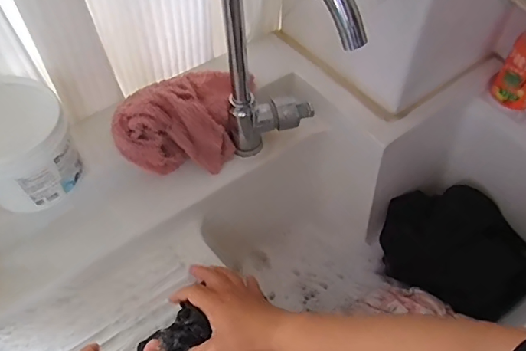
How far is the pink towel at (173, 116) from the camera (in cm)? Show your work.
Edge pixels: (111, 126), (229, 126)
Real size ≈ 16.1 cm
Size in the image = 229 − 111 = 118 px
Focal length ≈ 460 px
Distance from the camera = focal length × real size ÷ size in the image = 460 × 16.1 ÷ 118 = 62.8 cm
